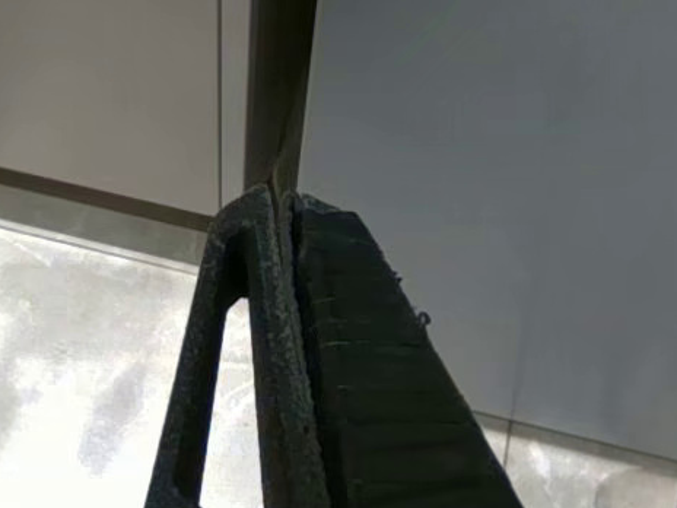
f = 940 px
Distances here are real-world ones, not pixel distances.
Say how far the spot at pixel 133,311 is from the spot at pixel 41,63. Around 10.9 inches.
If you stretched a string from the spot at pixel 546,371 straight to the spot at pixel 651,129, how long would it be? Looks like 11.1 inches.
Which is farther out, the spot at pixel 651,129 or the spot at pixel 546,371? The spot at pixel 546,371 is the farther one.
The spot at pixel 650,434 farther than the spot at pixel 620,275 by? Something like 7.3 inches.
